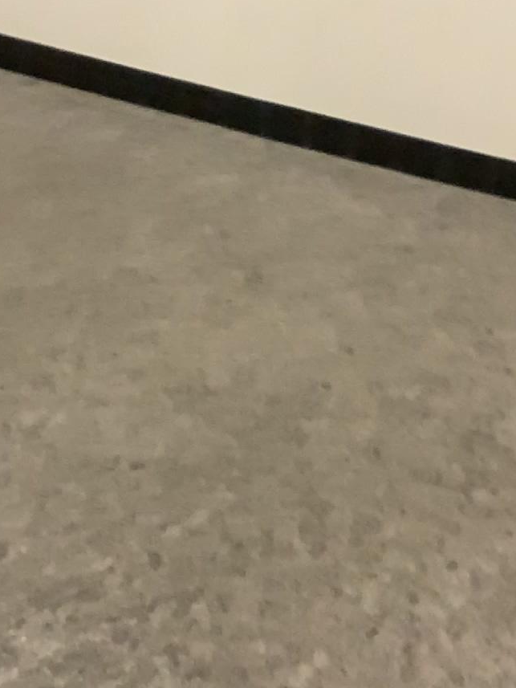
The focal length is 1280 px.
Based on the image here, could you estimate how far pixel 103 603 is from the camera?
1970mm

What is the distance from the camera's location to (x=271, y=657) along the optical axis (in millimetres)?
1914

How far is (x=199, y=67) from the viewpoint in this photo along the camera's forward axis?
106 inches

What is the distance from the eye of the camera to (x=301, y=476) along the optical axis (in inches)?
84.8

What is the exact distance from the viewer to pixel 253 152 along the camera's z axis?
2.77m

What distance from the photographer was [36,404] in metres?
2.25

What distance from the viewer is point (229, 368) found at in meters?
2.33

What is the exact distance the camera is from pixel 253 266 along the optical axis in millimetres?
2523

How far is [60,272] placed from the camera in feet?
8.19
